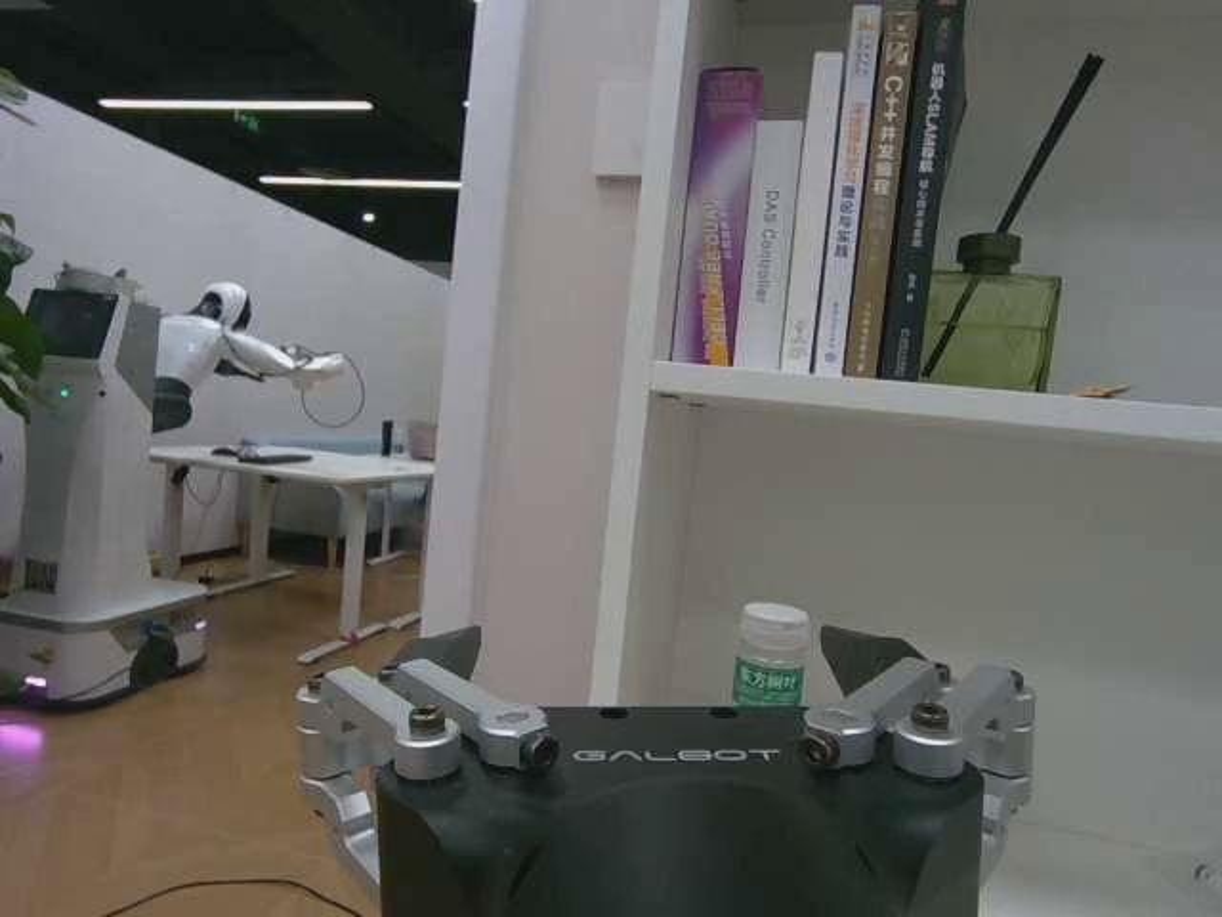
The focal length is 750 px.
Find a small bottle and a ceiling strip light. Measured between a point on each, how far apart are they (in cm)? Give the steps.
Small bottle: pixel (774, 631), depth ≈ 43.3 cm
Ceiling strip light: pixel (107, 104), depth ≈ 612.1 cm
Offset across the image ≈ 522.7 cm
Depth offset = 612.1 − 43.3 = 568.8 cm
Straight-line distance = √(offset across the image² + depth offset²) = √(522.7² + 568.8²) = 772.5 cm
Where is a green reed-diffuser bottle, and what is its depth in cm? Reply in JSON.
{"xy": [999, 342], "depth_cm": 51.3}
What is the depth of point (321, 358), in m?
2.725
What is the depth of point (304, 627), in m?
3.220
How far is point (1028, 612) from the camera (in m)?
0.629
